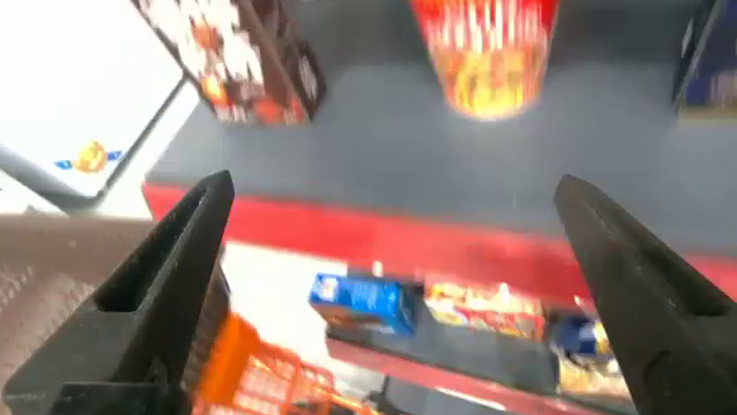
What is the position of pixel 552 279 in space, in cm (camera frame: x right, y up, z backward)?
(9.4, -3.7, -21.2)

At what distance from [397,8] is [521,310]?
1.191ft

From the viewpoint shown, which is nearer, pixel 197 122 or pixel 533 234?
pixel 533 234

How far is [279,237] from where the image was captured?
0.287 metres

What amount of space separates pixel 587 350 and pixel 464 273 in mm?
252

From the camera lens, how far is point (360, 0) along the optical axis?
15.11 inches

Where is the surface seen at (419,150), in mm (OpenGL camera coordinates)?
(32, 36, -262)

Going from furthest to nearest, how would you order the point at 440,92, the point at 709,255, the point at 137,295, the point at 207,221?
the point at 440,92 > the point at 709,255 > the point at 207,221 > the point at 137,295

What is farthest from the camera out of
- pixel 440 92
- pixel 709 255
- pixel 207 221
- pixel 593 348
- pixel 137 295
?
pixel 593 348

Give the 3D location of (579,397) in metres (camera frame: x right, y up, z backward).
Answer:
(0.249, -0.225, -0.490)

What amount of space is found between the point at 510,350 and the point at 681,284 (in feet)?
1.696

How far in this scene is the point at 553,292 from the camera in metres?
0.217

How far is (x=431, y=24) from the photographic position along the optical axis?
22.2cm

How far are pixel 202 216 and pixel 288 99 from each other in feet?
0.677

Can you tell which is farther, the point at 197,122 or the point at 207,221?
the point at 197,122

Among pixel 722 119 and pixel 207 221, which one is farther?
pixel 722 119

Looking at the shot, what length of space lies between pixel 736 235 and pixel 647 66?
0.118 m

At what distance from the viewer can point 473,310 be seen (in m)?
0.521

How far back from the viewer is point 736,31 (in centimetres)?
18.6

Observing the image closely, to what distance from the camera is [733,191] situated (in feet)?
0.645

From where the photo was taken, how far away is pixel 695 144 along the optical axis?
0.215m

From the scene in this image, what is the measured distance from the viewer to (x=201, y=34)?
0.261 meters

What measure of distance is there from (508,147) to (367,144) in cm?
9.0
